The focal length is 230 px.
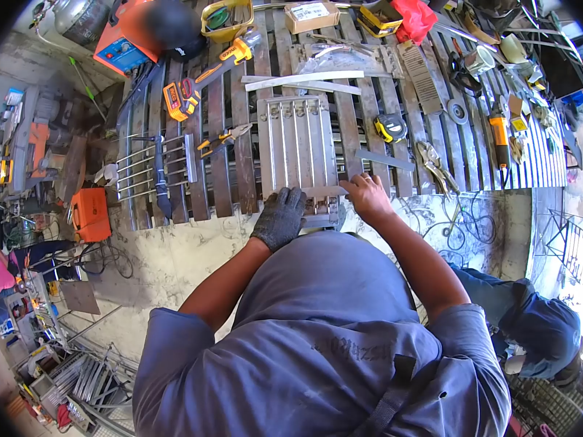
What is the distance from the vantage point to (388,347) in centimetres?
20.9

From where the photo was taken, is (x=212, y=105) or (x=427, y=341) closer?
(x=427, y=341)

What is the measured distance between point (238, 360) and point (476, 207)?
2.090 meters

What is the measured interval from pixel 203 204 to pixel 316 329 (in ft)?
1.647

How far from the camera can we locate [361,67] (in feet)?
1.832

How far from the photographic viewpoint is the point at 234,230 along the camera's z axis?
1528 millimetres

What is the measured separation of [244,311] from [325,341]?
184 mm

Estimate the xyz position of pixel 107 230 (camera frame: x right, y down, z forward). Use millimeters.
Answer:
(-1586, 89, 1446)

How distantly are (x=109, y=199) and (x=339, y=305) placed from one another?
232.6cm

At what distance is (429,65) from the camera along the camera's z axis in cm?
53.8

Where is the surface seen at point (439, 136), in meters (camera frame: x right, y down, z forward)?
(0.484, -0.272, 0.582)

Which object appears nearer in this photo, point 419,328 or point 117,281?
point 419,328

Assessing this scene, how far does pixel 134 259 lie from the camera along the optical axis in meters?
1.596

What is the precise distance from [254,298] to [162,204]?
433 millimetres

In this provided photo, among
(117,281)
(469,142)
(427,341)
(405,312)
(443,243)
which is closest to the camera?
(427,341)

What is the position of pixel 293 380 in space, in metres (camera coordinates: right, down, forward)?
(0.001, 0.161, 0.180)

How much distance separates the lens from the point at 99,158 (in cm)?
142.8

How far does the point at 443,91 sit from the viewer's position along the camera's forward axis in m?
0.552

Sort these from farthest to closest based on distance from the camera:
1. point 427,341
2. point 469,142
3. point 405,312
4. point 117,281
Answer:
point 117,281 → point 469,142 → point 405,312 → point 427,341

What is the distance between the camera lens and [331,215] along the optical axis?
24.04 inches

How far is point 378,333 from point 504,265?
2.334m

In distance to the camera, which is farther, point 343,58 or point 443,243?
point 443,243

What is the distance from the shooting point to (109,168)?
1256 millimetres
